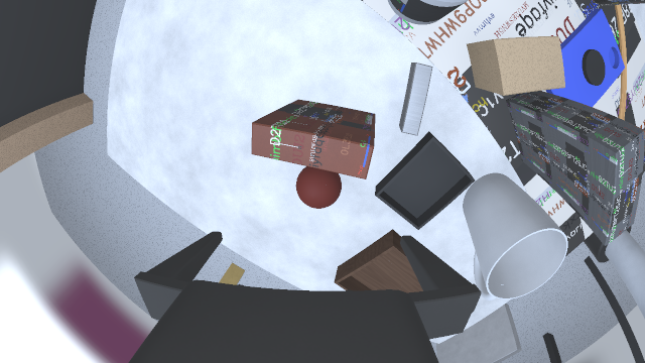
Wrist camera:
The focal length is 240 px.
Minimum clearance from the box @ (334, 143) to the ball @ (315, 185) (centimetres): 3
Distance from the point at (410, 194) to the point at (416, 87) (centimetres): 11
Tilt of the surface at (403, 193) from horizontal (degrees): 0
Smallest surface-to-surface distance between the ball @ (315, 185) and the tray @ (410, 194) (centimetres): 3
